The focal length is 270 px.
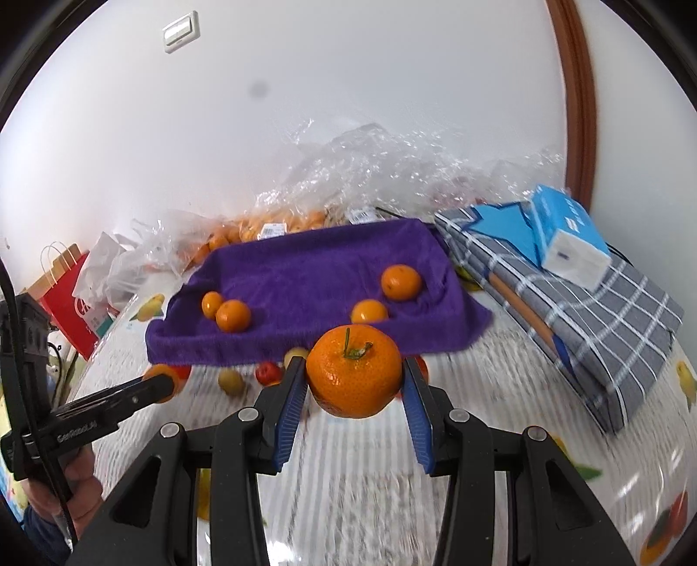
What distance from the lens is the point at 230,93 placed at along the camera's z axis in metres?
0.370

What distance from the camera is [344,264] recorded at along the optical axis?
14.09 inches

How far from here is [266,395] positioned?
8.8 cm

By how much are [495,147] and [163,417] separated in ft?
2.189

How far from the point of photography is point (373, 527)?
12.2 centimetres

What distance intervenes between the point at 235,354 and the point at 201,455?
187 mm

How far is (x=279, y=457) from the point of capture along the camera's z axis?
0.215ft

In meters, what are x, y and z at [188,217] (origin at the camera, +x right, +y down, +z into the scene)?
(-0.291, -0.138, 0.394)

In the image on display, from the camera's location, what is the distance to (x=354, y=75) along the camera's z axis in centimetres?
36.0

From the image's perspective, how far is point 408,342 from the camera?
222 mm

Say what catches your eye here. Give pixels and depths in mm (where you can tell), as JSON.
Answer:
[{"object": "towel", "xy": [314, 270], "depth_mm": 357}, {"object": "round tangerine", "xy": [354, 376], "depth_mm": 98}, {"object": "red paper bag", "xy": [69, 301]}, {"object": "folded grey checked cloth", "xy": [587, 297]}, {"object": "blue tissue box", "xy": [566, 234], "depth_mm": 211}]

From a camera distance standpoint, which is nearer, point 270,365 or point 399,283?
point 270,365

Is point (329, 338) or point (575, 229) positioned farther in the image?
point (575, 229)

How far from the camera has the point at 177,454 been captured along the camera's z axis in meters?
0.053

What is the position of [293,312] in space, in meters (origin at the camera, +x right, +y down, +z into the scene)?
(-0.067, 0.018, 0.295)

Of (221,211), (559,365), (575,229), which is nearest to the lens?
(559,365)

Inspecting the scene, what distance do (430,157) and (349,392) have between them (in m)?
0.445

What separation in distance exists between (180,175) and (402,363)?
0.621 metres
